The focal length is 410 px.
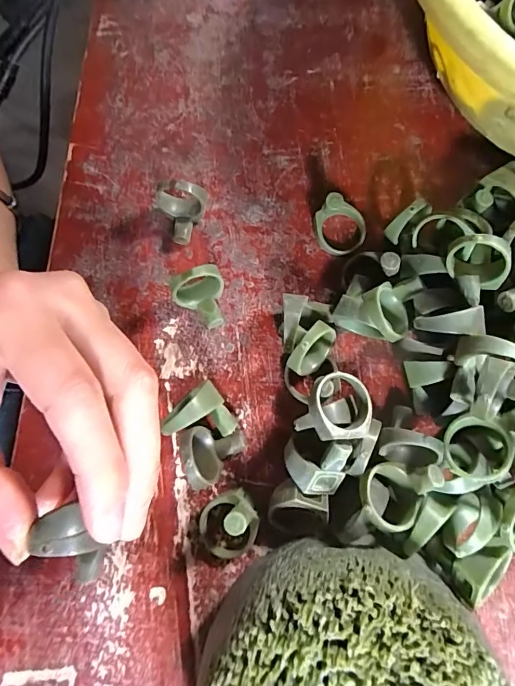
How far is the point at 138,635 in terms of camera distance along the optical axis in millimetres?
184

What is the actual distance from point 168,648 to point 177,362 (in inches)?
4.45

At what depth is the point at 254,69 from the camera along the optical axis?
21.8 centimetres

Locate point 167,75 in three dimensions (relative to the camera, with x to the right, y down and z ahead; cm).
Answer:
(-5.1, -15.6, 22.3)

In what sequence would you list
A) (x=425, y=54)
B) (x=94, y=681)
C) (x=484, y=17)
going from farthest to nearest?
(x=425, y=54)
(x=94, y=681)
(x=484, y=17)

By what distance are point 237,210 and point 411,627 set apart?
0.18 metres

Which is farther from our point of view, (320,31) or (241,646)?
(320,31)

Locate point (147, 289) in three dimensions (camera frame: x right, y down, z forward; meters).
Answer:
(-0.053, -0.029, 0.206)

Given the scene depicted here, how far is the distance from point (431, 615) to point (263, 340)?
11.8 cm

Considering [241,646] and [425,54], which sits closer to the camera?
[241,646]

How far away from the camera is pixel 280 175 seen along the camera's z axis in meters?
0.21

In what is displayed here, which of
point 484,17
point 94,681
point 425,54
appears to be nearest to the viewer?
point 484,17

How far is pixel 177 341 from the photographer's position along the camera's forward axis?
20.1cm

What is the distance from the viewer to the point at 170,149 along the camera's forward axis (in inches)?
8.49

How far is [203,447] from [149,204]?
125 mm

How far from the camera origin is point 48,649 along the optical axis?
0.616 feet

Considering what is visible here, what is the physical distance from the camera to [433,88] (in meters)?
0.20

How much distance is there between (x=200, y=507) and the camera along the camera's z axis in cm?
18.8

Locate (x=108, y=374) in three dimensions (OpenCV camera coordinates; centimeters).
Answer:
(-4.7, 0.8, 14.0)

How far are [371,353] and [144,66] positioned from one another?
8.17 inches

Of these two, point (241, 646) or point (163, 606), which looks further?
point (163, 606)

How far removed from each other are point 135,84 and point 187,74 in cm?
3.0

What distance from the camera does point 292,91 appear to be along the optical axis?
21.6 centimetres
